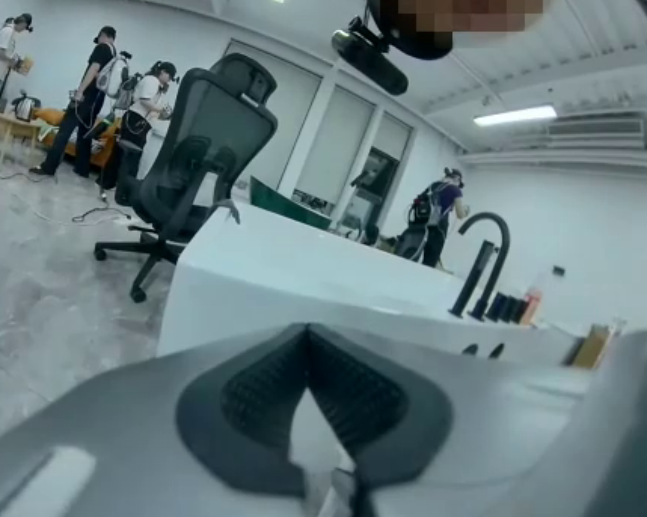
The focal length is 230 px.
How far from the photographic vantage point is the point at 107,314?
660mm

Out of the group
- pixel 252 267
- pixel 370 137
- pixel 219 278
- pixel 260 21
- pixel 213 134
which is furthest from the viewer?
pixel 370 137

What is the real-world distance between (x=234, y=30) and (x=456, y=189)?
11.942 ft

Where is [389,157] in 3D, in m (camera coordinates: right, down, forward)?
(1.185, -1.706, 3.617)

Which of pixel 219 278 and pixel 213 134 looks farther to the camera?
pixel 213 134

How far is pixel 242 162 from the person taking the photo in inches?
37.36

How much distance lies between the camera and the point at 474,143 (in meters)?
3.53

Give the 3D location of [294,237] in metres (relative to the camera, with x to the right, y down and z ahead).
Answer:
(-0.110, -0.080, 0.868)

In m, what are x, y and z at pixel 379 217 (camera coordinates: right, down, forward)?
(0.984, -0.691, 3.901)

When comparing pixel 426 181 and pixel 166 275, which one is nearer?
pixel 166 275

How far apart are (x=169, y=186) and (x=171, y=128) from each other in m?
0.24

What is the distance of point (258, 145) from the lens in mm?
937

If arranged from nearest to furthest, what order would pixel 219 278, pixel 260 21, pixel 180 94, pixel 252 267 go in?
1. pixel 219 278
2. pixel 252 267
3. pixel 180 94
4. pixel 260 21

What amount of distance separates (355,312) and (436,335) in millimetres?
227

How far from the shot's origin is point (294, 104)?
2.80 m

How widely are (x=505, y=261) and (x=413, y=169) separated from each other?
2.10 metres

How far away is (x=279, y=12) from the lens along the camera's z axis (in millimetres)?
1785

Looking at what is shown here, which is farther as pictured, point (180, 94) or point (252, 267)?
point (180, 94)

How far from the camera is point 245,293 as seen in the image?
29.1cm

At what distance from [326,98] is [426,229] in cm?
236.2

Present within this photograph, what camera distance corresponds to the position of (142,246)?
3.168 ft

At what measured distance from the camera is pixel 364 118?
10.514ft

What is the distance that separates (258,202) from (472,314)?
236.2cm
